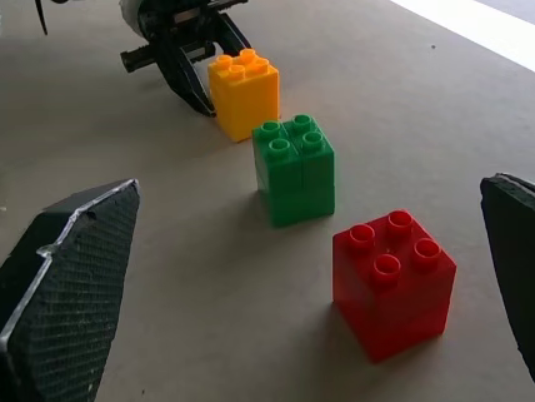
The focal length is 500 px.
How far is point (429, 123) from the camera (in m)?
0.283
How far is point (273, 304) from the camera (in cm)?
19.8
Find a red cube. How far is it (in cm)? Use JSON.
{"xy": [393, 272], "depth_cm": 15.5}
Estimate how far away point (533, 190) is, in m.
0.085
